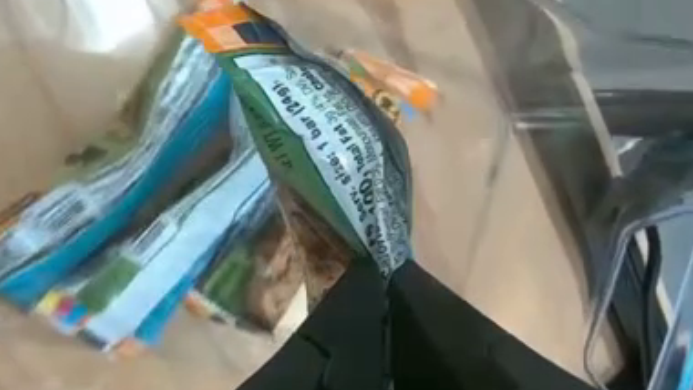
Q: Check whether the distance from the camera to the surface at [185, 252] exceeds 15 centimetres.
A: yes
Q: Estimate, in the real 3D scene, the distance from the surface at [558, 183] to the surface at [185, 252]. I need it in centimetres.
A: 19.2 centimetres
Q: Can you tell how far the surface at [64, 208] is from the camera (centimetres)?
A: 18.5 centimetres
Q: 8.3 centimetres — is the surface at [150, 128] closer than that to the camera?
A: no
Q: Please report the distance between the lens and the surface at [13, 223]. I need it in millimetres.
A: 183 millimetres
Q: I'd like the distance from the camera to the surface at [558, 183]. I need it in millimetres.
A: 301 millimetres
